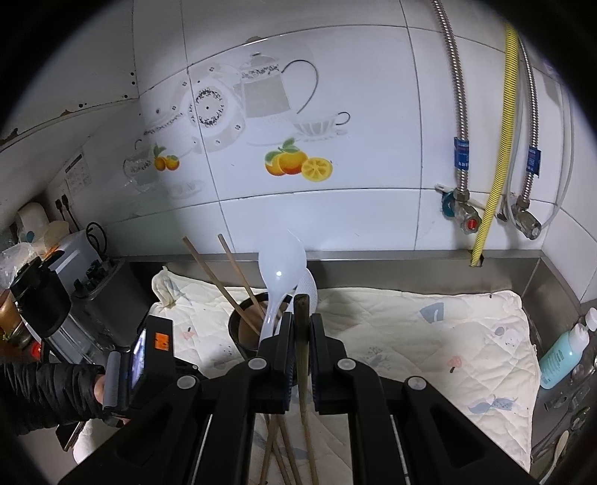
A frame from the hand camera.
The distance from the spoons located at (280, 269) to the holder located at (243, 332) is 10.6 cm.
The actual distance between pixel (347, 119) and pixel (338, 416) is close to 40.6 cm.
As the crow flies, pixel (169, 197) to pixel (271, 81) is 28.7 cm.
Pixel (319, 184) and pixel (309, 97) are 13.2 cm apart.
